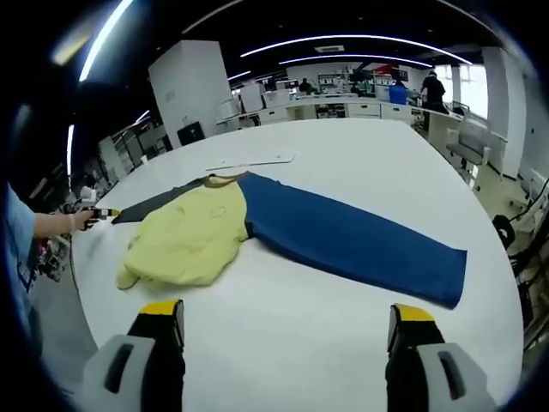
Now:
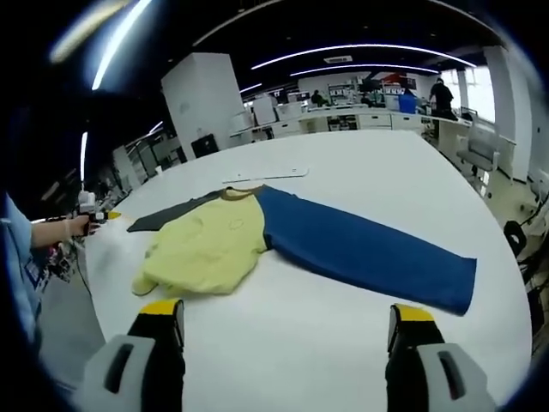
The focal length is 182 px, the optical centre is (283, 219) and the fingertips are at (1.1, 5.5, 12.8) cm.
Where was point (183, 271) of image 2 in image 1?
[164, 263]
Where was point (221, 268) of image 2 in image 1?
[203, 258]
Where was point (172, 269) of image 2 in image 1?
[154, 260]
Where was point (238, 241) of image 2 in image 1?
[219, 230]
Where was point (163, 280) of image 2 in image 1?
[144, 273]
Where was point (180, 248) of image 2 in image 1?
[161, 238]
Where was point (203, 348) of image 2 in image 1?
[191, 341]
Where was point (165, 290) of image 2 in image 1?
[147, 283]
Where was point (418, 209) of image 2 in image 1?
[407, 199]
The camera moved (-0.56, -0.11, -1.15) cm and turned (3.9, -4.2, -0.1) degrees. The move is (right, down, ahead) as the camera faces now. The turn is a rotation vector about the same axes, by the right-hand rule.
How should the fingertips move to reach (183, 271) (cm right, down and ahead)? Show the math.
In image 1: (164, 263)
Lens distortion: too large to triangulate
Depth by eye ≈ 22.3 cm
Right of the camera ≈ -14.3 cm
Down from the camera ≈ 7.4 cm
From the fingertips = (right, down, depth) - fingertips = (-14.3, 7.4, 22.3) - (1.1, 5.5, 12.8) = (-15.4, 1.9, 9.5) cm
Between the fingers? no
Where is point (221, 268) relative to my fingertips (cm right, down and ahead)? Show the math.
In image 1: (203, 258)
Lens distortion: small
Corrected for the turn = (203, 258) rotated by (-3.9, 4.2, 0.1) degrees = (217, 270)
Shift in x = 217 - 221 = -4 px, too small to triangulate
Depth by eye ≈ 24.2 cm
Right of the camera ≈ -8.8 cm
Down from the camera ≈ 6.9 cm
From the fingertips = (right, down, depth) - fingertips = (-8.8, 6.9, 24.2) - (1.1, 5.5, 12.8) = (-9.9, 1.4, 11.4) cm
Between the fingers? no
